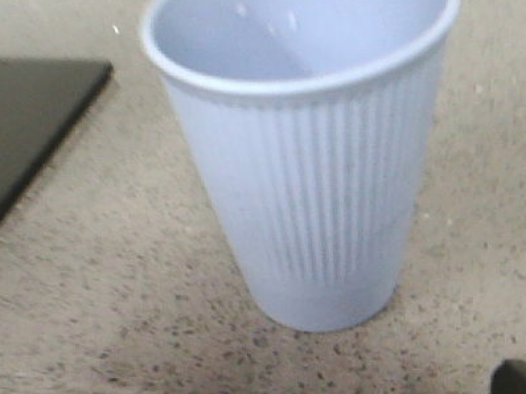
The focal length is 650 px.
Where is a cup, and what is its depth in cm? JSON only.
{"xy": [305, 132], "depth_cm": 14.6}
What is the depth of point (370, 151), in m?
0.155
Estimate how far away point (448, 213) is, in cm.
25.6
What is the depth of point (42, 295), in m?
0.256
